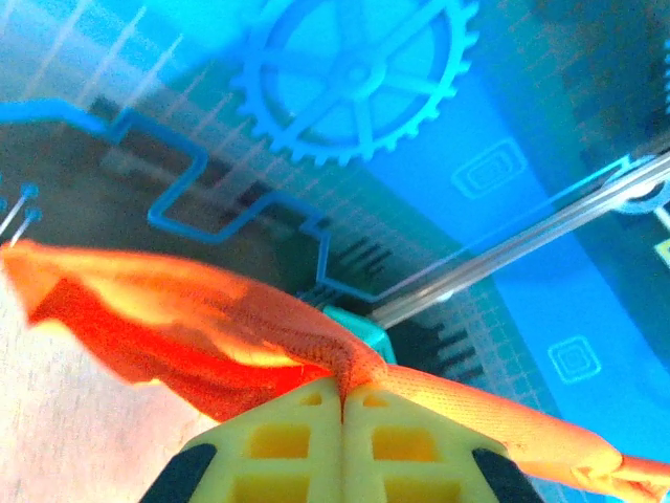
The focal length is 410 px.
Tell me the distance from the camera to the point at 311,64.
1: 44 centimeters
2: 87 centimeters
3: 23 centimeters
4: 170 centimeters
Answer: 1: 44 centimeters
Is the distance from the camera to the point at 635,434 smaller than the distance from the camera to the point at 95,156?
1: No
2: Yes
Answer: 1: No
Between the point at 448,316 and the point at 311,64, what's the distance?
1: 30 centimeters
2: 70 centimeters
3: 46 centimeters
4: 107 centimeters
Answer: 2: 70 centimeters
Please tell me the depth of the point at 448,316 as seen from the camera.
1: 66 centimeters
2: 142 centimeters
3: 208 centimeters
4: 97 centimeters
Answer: 4: 97 centimeters
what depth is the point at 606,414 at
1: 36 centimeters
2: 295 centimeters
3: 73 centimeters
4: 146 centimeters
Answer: 3: 73 centimeters
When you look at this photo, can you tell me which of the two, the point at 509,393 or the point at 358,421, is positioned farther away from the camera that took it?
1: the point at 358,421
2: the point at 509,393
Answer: 2: the point at 509,393
